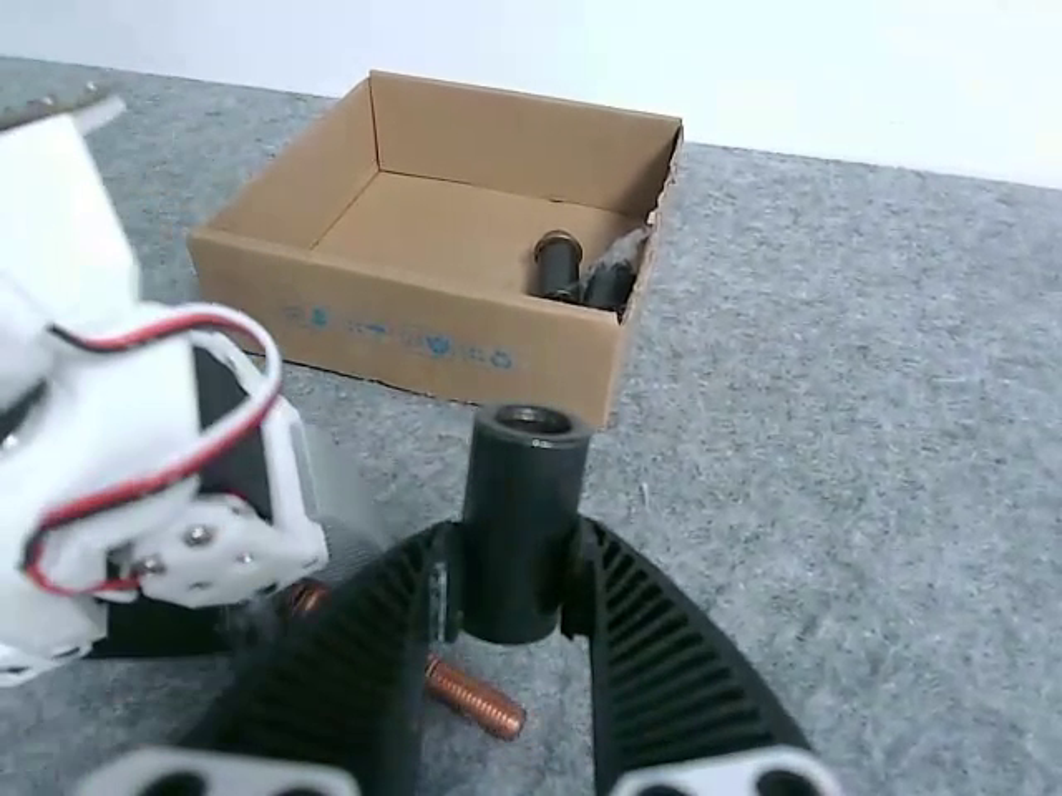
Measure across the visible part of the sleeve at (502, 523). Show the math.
Physical size ≈ 1.9 cm
Edges: (461, 517), (571, 534)
Apparent size = √((571 − 461)² + (534 − 517)²) = 111 px
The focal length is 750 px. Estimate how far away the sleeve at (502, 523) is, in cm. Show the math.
Depth = focal length × physical size / apparent size = 750 × 1.9 / 111 = 12.8 cm
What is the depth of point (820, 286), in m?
0.332
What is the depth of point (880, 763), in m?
0.187
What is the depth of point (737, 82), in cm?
40.5
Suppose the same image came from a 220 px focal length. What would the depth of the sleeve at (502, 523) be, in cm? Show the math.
Depth = focal length × physical size / apparent size = 220 × 1.9 / 111 = 3.8 cm
